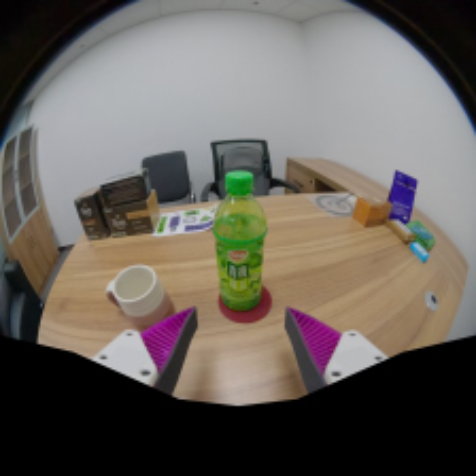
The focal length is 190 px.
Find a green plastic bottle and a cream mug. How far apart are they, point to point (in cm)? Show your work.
Green plastic bottle: pixel (241, 226), depth ≈ 20.5 cm
Cream mug: pixel (137, 290), depth ≈ 26.7 cm
Difference in the image plane ≈ 20.0 cm
Depth difference = 26.7 - 20.5 = 6.2 cm
Distance = √(difference in the image plane² + depth difference²) = √(20.0² + 6.2²) = 20.9 cm
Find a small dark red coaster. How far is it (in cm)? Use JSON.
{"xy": [264, 309], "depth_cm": 28.0}
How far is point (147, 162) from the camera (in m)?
1.205
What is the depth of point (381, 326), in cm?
21.7
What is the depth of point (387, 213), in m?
0.474
